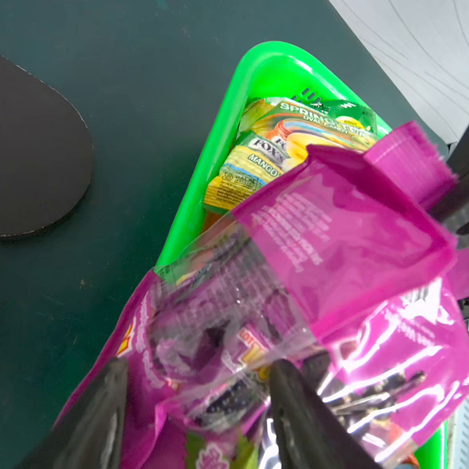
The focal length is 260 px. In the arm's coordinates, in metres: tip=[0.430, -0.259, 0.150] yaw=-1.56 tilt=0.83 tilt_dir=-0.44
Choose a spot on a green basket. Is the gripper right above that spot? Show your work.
Green basket: pixel (276, 71)
Spot straight below the gripper: (200, 375)
Error right in the image: about 0.094 m
Error up in the image: about 0.200 m
Image right, in the arm's axes = (cos(yaw), sin(yaw)) = (cos(-1.56), sin(-1.56)) = (0.011, -1.000)
Image up, in the arm's axes = (-sin(yaw), cos(yaw)) = (1.000, 0.011)
Move = error right * image right + error up * image up = 0.094 * (0.011, -1.000) + 0.200 * (1.000, 0.011) = (0.201, -0.092) m
Goal = tip + move = (0.430, -0.259) + (0.201, -0.092) = (0.631, -0.351) m
Distance to move = sqrt(0.201^2 + (-0.092)^2) = 0.221 m
Lined up (within 0.02 m)? 0.221 >= 0.02, so no
